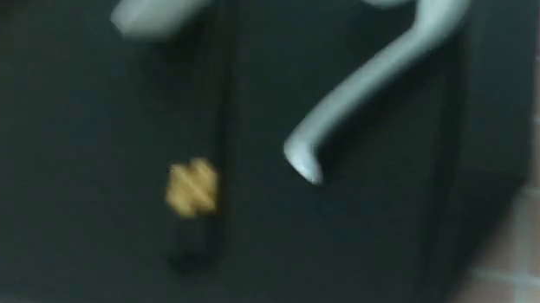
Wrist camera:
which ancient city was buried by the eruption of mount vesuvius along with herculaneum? pompeii
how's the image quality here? it's quite dim and blurry, so fine details are lost.
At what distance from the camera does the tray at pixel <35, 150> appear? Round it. around 36 centimeters
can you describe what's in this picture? it's a blurry view of a dark surface with a small yellowish lump on it, a pale curved piece reaching in from the top, and another pale shape at the upper left.
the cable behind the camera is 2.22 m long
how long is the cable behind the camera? 2.22 m
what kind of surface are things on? a dark, nearly black surface that looks flat and plain.
